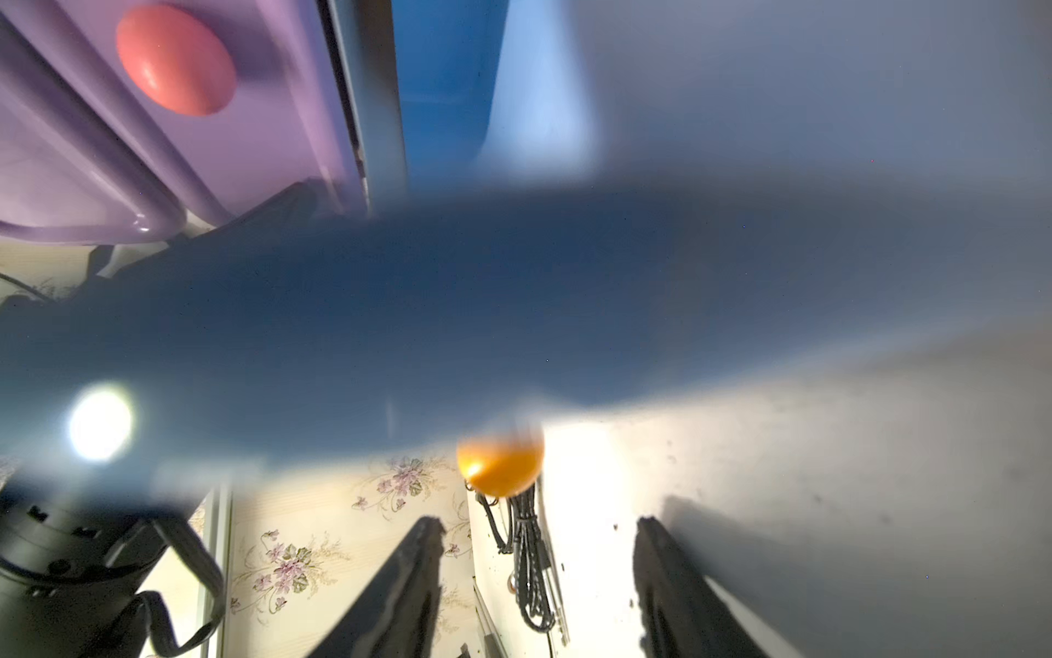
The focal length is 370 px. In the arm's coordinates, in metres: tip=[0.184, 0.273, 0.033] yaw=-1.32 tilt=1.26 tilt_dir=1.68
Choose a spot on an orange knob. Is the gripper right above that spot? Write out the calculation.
Orange knob: pixel (177, 60)
Spot straight below the gripper: (641, 508)
Offset right in the image ≈ -0.063 m
Offset up in the image ≈ 0.109 m
Image right, in the arm's axes = (cos(yaw), sin(yaw)) = (cos(-1.32), sin(-1.32)) = (0.248, -0.969)
Image up, in the arm's axes = (-sin(yaw), cos(yaw)) = (0.969, 0.248)
Move = offset right * image right + offset up * image up = -0.063 * (0.248, -0.969) + 0.109 * (0.969, 0.248) = (0.090, 0.088) m
Target = tip + move = (0.184, 0.273) + (0.090, 0.088) = (0.274, 0.361) m
Distance to move = sqrt(0.090^2 + 0.088^2) = 0.126 m
Lined up (within 0.02 m)? 0.126 >= 0.02, so no
